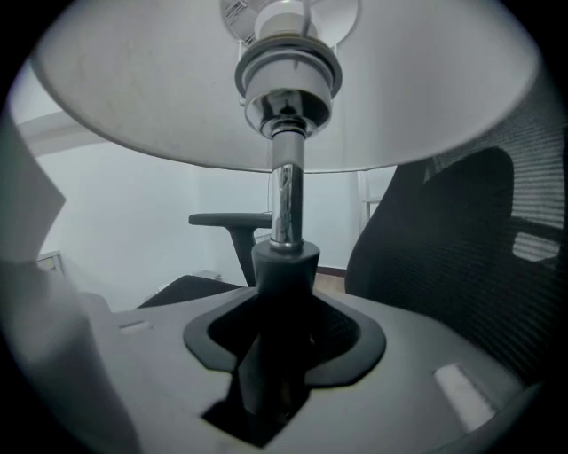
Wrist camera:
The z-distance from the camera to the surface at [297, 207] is 7.8 centimeters.
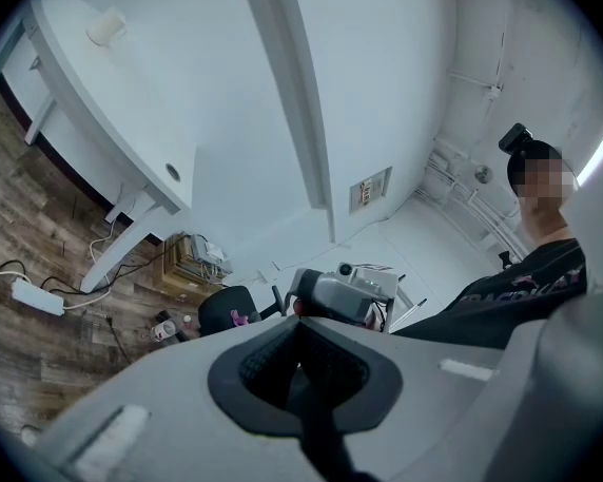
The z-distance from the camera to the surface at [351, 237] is 206.5 centimeters.
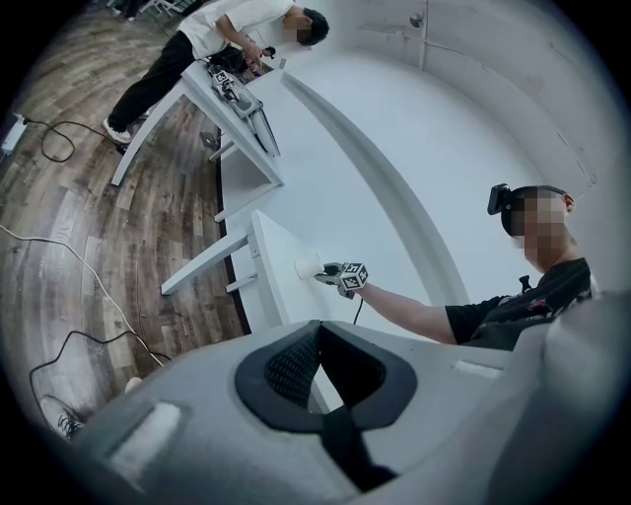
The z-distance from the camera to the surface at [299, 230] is 103.7 centimeters.
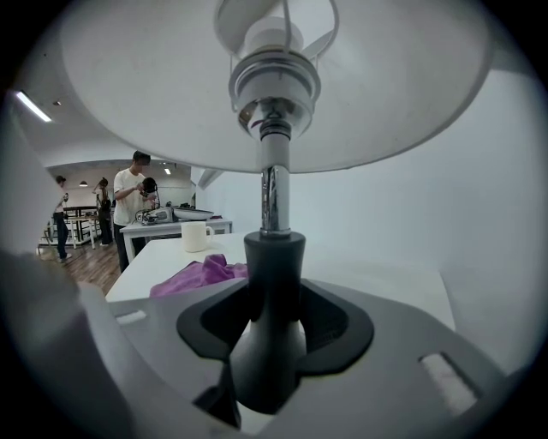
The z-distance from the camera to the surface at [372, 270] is 23.4 centimeters.
